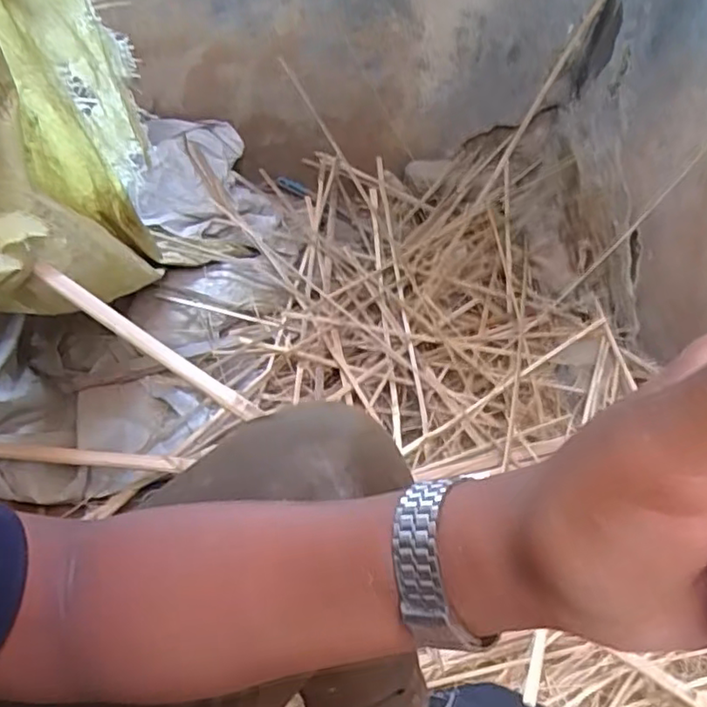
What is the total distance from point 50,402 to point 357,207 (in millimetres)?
810

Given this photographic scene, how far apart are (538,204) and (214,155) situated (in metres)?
0.779

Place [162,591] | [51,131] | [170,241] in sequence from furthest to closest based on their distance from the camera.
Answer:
[170,241], [51,131], [162,591]

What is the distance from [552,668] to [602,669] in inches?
2.19

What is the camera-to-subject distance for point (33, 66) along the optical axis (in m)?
0.693

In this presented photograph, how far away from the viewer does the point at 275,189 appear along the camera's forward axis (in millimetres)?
1436

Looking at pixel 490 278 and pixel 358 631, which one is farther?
pixel 490 278

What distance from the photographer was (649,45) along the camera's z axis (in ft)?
4.018

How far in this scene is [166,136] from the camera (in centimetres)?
125.5

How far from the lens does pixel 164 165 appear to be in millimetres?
1239

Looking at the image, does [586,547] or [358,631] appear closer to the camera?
[586,547]

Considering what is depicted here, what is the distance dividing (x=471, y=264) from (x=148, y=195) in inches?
25.96

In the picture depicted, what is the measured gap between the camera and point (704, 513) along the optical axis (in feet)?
0.431

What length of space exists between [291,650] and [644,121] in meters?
1.409

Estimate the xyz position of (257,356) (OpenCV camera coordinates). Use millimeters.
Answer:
(-156, 5, 1002)

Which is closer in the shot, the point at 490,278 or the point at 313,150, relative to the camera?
the point at 490,278

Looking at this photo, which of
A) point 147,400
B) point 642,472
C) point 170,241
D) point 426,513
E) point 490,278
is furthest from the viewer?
point 490,278

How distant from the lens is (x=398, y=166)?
1559 millimetres

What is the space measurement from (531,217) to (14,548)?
57.61 inches

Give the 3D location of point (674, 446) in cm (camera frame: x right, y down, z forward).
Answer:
(6.6, 1.9, 12.7)

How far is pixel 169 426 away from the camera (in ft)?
3.191

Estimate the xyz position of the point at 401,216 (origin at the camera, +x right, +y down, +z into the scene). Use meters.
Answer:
(0.110, -0.313, 1.413)

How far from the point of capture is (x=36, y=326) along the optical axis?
38.27 inches
